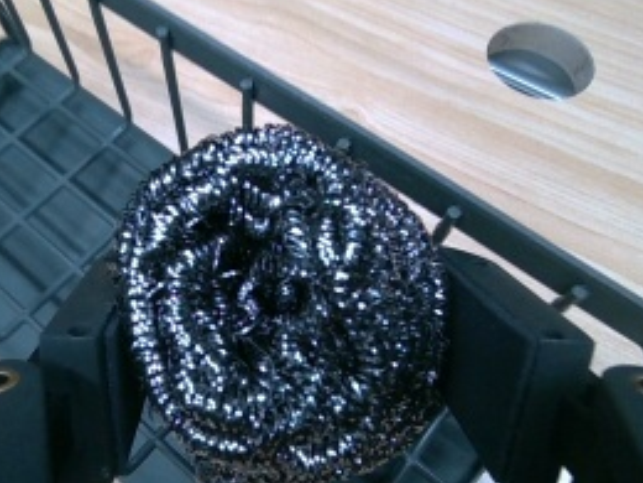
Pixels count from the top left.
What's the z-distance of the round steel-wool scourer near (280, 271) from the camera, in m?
It's roughly 0.08 m from the lens.
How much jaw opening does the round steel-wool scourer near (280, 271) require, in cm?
The round steel-wool scourer near (280, 271): about 5 cm.
